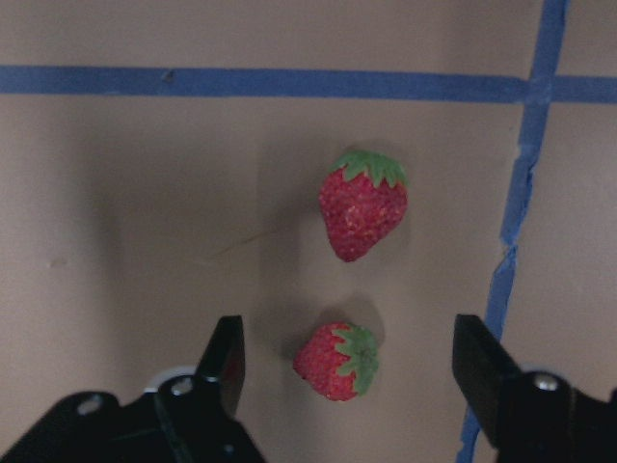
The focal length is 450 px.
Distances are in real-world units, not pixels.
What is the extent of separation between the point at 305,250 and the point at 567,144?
115mm

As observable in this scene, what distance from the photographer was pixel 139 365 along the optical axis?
20.7cm

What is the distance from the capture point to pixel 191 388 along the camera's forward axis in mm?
106

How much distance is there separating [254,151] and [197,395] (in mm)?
99

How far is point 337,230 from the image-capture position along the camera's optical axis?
0.16 meters

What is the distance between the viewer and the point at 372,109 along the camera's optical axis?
17.4 cm

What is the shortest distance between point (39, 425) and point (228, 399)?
1.72 inches

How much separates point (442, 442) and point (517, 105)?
0.17m

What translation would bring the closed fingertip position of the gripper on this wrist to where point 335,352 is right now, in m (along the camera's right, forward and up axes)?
(-0.004, 0.023, -0.011)

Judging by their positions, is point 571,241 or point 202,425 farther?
point 571,241

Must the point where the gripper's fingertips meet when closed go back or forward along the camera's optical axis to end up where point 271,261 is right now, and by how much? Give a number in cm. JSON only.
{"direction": "forward", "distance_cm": 3.4}

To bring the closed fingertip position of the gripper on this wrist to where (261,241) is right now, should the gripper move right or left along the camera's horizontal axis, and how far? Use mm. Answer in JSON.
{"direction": "left", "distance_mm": 34}

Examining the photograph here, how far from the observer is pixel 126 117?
0.17 m

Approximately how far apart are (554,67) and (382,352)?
140mm

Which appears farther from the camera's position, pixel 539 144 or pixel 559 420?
pixel 539 144

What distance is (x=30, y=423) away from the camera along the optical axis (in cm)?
21.6

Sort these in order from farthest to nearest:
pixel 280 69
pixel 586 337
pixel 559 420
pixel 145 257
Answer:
pixel 586 337, pixel 145 257, pixel 280 69, pixel 559 420

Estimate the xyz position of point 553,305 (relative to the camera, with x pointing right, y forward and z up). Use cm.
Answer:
(11.0, 20.8, -3.5)

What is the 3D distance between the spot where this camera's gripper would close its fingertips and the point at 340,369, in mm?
28

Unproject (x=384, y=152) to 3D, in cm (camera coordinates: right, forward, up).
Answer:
(2.7, 18.0, 3.1)

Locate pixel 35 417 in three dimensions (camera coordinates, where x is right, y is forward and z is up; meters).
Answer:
(-0.135, 0.215, -0.090)

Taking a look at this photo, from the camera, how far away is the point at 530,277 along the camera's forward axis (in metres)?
0.20

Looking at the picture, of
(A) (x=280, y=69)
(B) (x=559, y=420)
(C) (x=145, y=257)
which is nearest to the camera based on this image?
(B) (x=559, y=420)

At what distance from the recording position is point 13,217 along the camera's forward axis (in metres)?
0.18

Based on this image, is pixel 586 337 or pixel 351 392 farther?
pixel 586 337

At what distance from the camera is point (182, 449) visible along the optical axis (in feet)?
0.33

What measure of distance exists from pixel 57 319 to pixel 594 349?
250 millimetres
